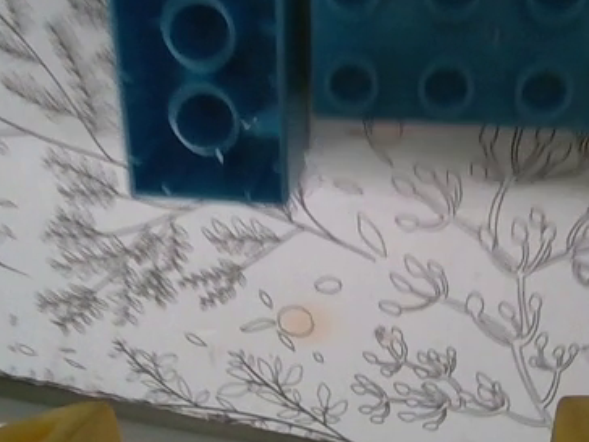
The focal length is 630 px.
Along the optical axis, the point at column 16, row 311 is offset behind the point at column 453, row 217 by 3.6 cm.
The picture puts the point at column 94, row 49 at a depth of 13.8 cm.
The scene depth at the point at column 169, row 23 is 10.9 cm.
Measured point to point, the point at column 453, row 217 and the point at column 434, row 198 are 0.6 cm apart.
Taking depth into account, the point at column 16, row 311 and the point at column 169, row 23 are 10.3 cm apart.
